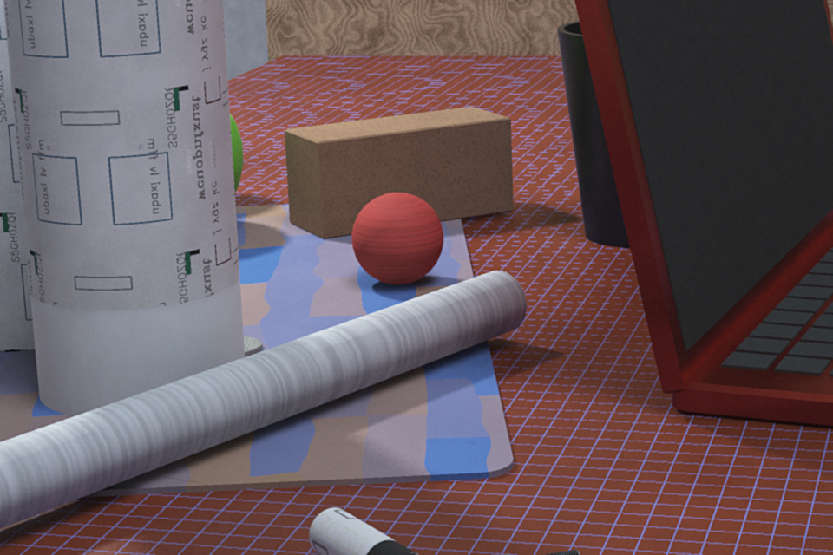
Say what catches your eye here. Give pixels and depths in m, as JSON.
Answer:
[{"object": "box", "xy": [399, 159], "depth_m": 0.963}]

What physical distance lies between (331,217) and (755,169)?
0.775ft

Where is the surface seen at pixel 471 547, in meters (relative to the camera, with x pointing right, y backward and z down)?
(0.016, -0.582, 0.079)

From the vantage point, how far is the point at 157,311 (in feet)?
2.279

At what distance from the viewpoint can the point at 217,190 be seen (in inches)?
27.67

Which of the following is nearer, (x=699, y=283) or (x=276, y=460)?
(x=276, y=460)

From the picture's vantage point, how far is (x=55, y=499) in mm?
606

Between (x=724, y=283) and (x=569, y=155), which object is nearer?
(x=724, y=283)

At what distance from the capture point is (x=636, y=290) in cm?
85.1

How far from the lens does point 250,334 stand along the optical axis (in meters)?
0.801

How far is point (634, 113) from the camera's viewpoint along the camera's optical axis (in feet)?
2.228

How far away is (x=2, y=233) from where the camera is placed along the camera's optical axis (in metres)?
0.777

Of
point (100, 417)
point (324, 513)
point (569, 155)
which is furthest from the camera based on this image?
point (569, 155)

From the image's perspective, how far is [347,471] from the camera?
642 millimetres

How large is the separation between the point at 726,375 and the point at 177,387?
19.0 centimetres

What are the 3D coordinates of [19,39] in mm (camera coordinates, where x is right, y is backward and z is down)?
(-136, -682, -81)

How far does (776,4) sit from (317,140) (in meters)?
0.225

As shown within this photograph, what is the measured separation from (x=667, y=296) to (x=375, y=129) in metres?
0.312
